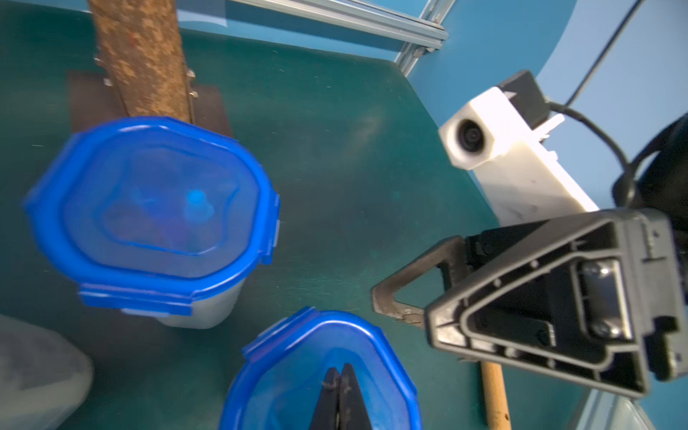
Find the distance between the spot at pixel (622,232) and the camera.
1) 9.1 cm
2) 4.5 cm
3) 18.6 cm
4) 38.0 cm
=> 1
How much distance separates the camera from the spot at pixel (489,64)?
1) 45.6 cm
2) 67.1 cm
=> 1
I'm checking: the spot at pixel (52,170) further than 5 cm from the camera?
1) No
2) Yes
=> 2
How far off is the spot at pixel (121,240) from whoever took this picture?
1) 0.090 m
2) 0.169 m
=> 1
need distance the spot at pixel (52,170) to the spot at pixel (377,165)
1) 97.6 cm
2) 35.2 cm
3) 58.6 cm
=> 2
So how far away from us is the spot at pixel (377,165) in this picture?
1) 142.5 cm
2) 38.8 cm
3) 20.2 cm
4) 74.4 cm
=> 2
